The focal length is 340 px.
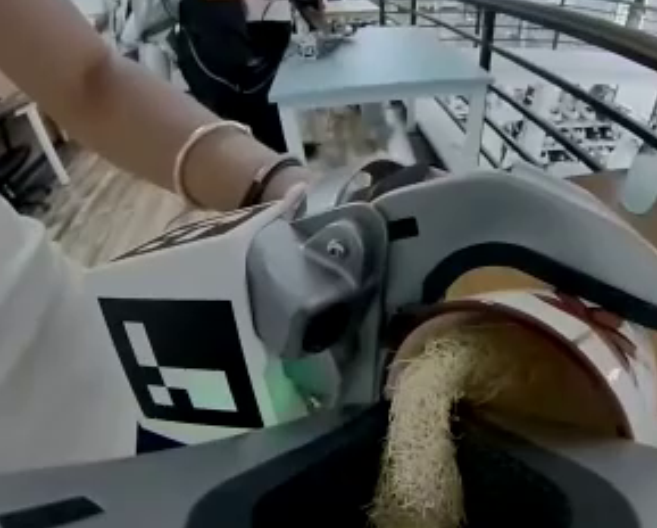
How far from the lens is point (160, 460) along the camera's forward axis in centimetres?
7.7

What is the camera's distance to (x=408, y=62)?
4.101ft

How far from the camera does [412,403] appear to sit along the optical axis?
9.5 centimetres

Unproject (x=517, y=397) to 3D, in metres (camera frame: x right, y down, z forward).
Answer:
(0.056, 0.043, 0.093)

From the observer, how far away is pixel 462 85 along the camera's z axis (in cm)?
109.4

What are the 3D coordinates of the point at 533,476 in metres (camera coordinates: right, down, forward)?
(0.043, 0.050, 0.063)

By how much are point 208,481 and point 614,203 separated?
75.2 centimetres

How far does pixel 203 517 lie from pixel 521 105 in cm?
153.1

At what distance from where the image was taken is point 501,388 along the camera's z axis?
0.310ft

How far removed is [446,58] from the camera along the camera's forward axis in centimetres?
127.7

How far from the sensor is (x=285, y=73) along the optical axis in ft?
4.263

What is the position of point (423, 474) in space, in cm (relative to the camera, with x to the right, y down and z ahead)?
(2.3, 5.9, 8.6)

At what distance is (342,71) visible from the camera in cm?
122.5

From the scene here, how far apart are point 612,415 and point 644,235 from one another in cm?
61.5

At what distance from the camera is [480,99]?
3.754 ft

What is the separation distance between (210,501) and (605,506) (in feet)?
0.251
